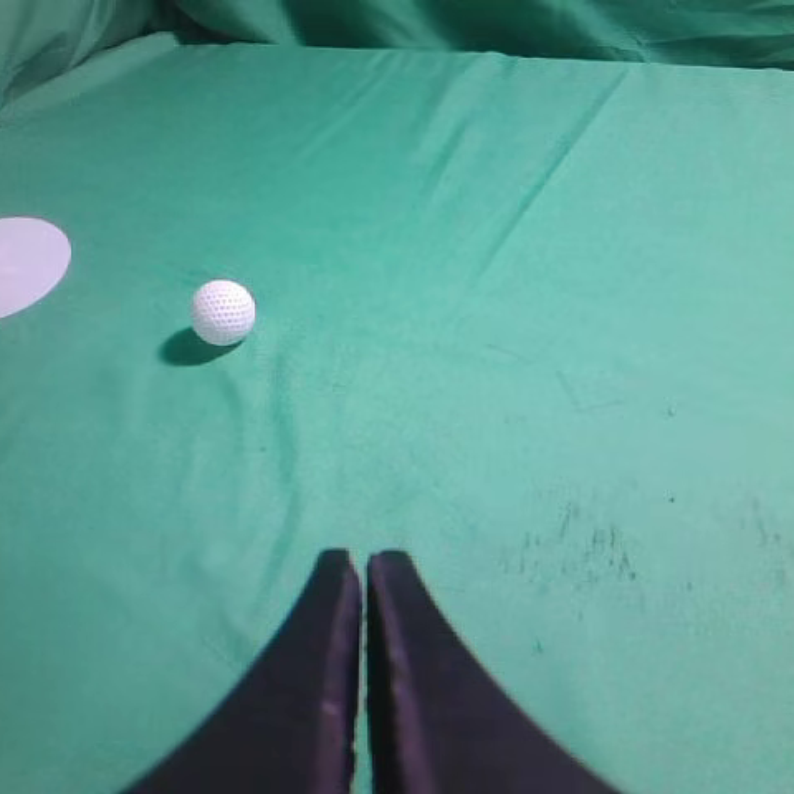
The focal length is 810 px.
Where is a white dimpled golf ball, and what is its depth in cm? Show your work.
Position in the image: (224, 306)
Edges: (224, 280), (224, 344)
Size in the image = 344 - 280 = 64 px
True size ≈ 4.0 cm
Distance = focal length * true size / size in the image = 810 * 4.0 / 64 = 50.6 cm
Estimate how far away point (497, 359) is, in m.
0.459
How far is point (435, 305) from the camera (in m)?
0.506
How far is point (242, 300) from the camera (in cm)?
50.3
